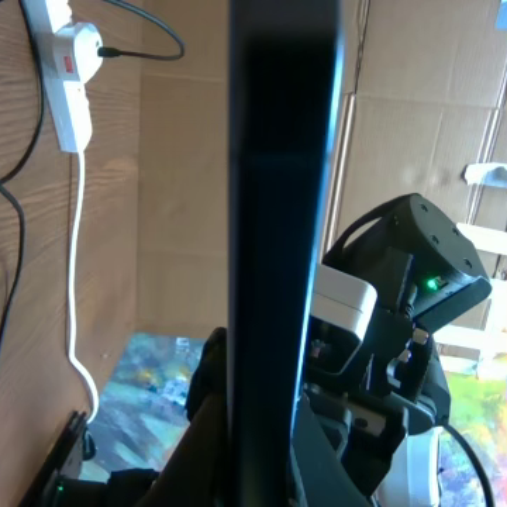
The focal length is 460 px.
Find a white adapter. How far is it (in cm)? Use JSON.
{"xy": [71, 41], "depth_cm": 46.7}
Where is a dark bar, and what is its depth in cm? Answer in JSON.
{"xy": [278, 307], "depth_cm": 6.0}
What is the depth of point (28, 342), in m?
0.534
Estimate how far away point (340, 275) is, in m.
0.174
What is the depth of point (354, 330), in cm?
16.3
